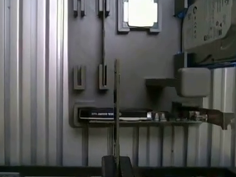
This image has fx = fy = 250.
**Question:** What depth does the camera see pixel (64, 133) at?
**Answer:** 36.9 cm.

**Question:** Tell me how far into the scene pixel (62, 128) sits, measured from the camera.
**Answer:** 36.8 cm.

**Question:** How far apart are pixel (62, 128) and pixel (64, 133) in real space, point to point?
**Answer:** 0.9 cm.

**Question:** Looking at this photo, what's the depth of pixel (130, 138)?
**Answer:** 38.4 cm.

